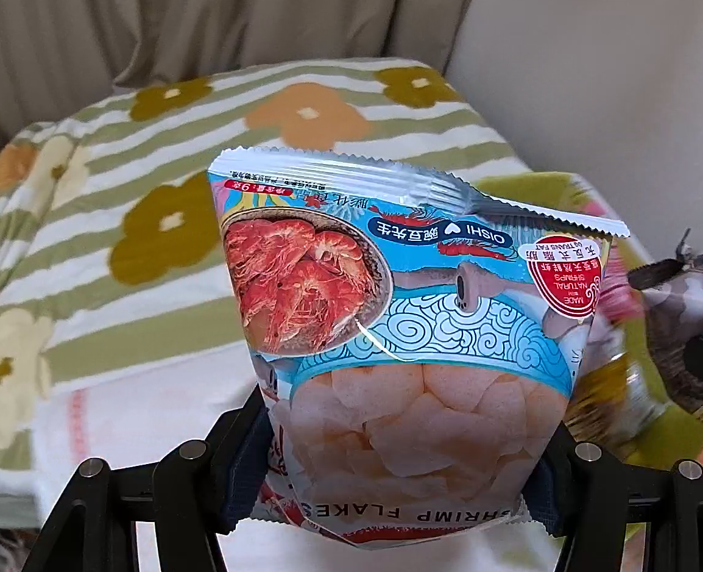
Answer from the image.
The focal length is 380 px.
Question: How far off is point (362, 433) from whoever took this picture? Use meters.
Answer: 0.072 meters

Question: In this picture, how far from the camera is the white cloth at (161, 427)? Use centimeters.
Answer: 30.5 centimeters

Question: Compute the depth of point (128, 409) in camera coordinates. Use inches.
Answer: 12.2 inches

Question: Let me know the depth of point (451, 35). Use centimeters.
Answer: 113.8 centimeters

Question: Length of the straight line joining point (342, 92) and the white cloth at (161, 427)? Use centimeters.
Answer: 89.0 centimeters

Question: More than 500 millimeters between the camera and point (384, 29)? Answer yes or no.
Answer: yes

